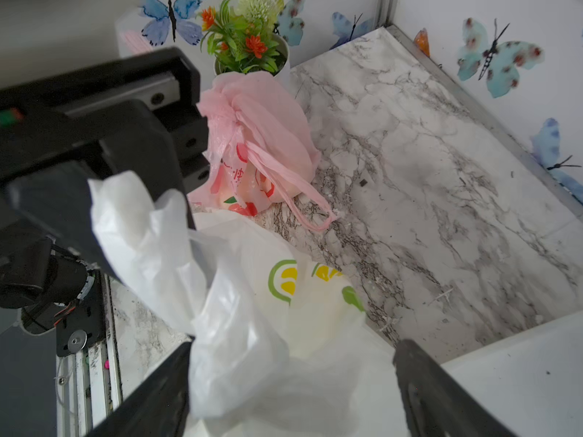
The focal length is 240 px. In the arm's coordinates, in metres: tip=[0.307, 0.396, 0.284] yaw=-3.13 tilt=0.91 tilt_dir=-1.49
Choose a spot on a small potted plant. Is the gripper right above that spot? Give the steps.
Small potted plant: pixel (243, 43)
Where the gripper would land: (309, 346)
Offset right in the image ≈ -0.080 m
Offset up in the image ≈ 0.363 m
Image right, in the arm's axes = (cos(yaw), sin(yaw)) = (cos(-3.13), sin(-3.13)) = (-1.000, -0.012)
Image up, in the arm's axes = (-sin(yaw), cos(yaw)) = (0.012, -1.000)
Move = offset right · image right + offset up · image up = -0.080 · (-1.000, -0.012) + 0.363 · (0.012, -1.000) = (0.084, -0.362) m
New position = tip + move = (0.307, 0.396) + (0.084, -0.362) = (0.391, 0.034) m
Distance to move = √(0.084² + (-0.362)²) = 0.372 m
Lined up (within 0.02 m)? 0.372 ≥ 0.02, so no
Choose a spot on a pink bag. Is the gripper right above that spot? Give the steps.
Pink bag: pixel (263, 157)
Where the gripper would land: (309, 346)
Offset right in the image ≈ -0.051 m
Offset up in the image ≈ 0.207 m
Image right, in the arm's axes = (cos(yaw), sin(yaw)) = (cos(-3.13), sin(-3.13)) = (-1.000, -0.012)
Image up, in the arm's axes = (-sin(yaw), cos(yaw)) = (0.012, -1.000)
Move = offset right · image right + offset up · image up = -0.051 · (-1.000, -0.012) + 0.207 · (0.012, -1.000) = (0.053, -0.206) m
New position = tip + move = (0.307, 0.396) + (0.053, -0.206) = (0.360, 0.190) m
Distance to move = √(0.053² + (-0.206)²) = 0.213 m
Lined up (within 0.02 m)? 0.213 ≥ 0.02, so no
